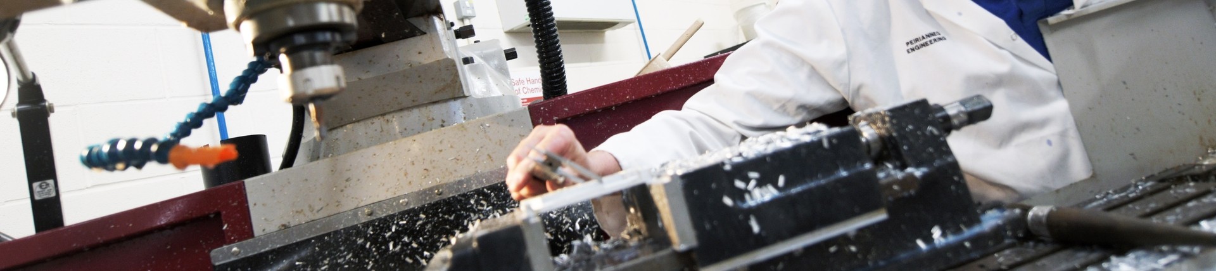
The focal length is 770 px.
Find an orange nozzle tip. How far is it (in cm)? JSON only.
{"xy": [201, 155], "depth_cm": 72.9}
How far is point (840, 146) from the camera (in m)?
0.678
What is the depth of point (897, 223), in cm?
68.9
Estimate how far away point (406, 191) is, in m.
1.088
